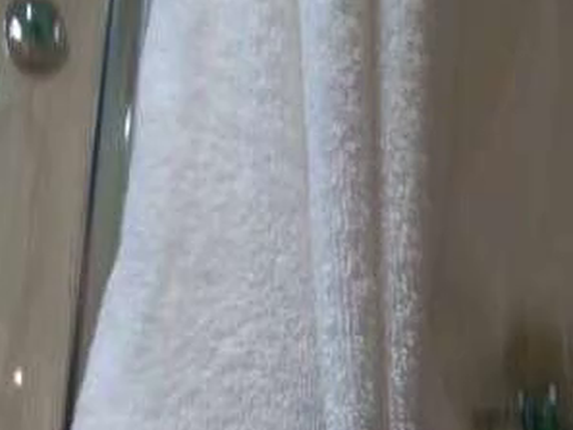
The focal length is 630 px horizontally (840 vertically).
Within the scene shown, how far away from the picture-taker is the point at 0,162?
97.9 cm

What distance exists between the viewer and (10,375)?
0.905 meters

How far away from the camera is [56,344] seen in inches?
36.67

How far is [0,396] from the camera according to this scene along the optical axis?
0.896 m

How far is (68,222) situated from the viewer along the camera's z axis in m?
0.978

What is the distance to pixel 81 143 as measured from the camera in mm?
1028

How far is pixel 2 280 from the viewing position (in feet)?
3.070
